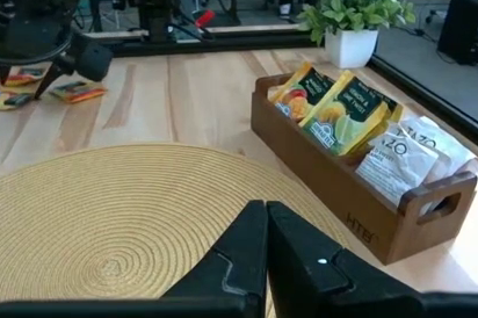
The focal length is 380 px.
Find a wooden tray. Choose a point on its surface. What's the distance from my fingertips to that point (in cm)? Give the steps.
Where the fingertips would meet: at (272, 222), depth: about 10.9 cm
Wooden tray: at (398, 232), depth: about 27.7 cm
Ahead = object depth - fingertip depth = 27.7 - 10.9 = 16.8 cm
Right of the fingertips: about 10.9 cm
Down from the fingertips: about 3.6 cm
Straight-line distance = sqrt(ahead^2 + right^2 + down^2) = sqrt(16.8^2 + 10.9^2 + 3.6^2) = 20.3 cm
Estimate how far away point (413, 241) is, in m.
0.29
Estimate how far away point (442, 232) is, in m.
0.30
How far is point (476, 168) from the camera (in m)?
0.40
